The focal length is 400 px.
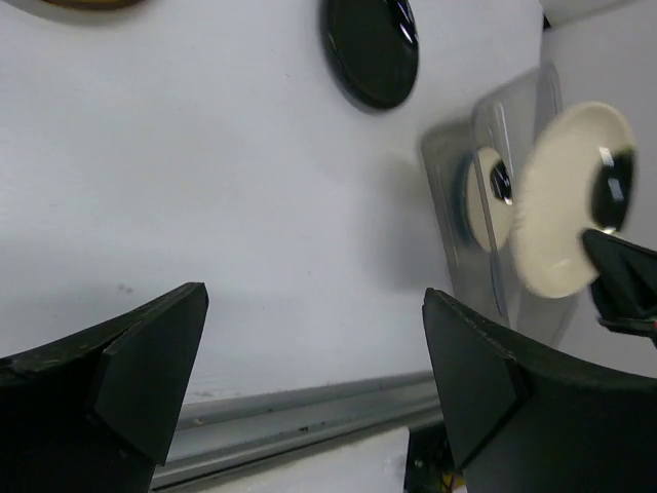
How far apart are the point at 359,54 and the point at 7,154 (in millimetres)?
320

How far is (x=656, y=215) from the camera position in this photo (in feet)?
2.198

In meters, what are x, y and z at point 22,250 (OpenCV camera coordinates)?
(-0.173, 0.000, 0.225)

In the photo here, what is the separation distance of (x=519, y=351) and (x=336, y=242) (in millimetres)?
322

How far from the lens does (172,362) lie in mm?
121

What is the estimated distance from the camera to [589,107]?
282 mm

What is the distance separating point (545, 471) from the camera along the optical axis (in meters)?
0.070

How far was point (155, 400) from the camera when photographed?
0.356ft

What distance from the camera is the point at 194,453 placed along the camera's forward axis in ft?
1.013

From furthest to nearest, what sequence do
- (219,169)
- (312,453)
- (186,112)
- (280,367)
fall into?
(312,453) → (280,367) → (219,169) → (186,112)

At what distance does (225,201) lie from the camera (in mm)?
315

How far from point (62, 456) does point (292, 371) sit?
1.011ft

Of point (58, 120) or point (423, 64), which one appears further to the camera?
point (423, 64)

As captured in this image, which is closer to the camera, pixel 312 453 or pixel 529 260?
pixel 529 260

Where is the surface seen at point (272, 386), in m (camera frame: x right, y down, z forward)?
(-0.049, 0.120, 0.355)

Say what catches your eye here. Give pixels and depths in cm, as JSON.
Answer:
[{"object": "plate", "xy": [495, 221], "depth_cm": 56.8}, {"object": "bin", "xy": [513, 135], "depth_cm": 67.8}]

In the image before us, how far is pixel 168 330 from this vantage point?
0.384ft

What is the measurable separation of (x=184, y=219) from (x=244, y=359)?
0.126 meters
